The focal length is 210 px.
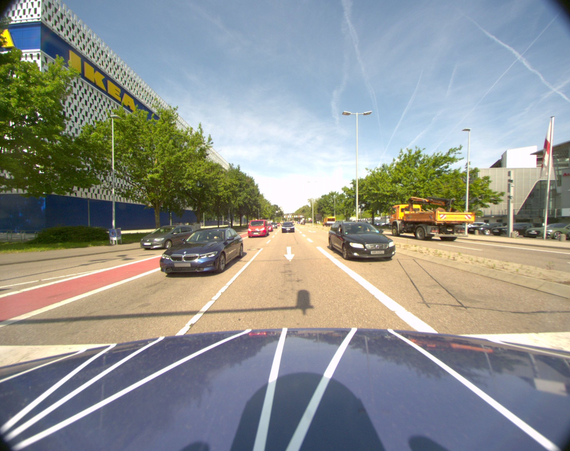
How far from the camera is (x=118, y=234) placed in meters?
16.3

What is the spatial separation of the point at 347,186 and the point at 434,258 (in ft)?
131

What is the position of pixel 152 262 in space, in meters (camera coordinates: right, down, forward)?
(-6.18, 1.73, 9.58)

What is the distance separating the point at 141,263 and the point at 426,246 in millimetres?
15812

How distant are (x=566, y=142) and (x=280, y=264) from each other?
4261cm

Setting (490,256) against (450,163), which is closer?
(490,256)

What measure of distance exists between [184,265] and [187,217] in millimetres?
56893

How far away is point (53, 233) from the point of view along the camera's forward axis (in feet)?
54.0

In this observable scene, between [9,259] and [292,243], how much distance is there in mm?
15627

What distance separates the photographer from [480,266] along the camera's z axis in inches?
243

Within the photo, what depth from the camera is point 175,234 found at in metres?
14.7

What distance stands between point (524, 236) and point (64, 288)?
29583 mm

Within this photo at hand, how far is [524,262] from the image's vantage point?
307 inches

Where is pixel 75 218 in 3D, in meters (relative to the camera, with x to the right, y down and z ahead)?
(-27.70, -0.97, 27.24)

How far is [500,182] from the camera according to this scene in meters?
39.8

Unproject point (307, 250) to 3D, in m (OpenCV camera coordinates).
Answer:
(1.35, 1.43, 11.96)

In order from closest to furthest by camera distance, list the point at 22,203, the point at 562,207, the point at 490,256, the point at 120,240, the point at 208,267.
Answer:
the point at 208,267, the point at 490,256, the point at 120,240, the point at 22,203, the point at 562,207

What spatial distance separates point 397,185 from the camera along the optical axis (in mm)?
28660

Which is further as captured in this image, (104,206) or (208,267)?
(104,206)

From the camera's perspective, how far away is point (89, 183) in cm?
1515

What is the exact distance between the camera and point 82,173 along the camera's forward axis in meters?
16.5

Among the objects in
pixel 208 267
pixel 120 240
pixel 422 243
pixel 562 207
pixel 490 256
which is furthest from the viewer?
pixel 562 207

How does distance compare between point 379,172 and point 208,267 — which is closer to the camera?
point 208,267
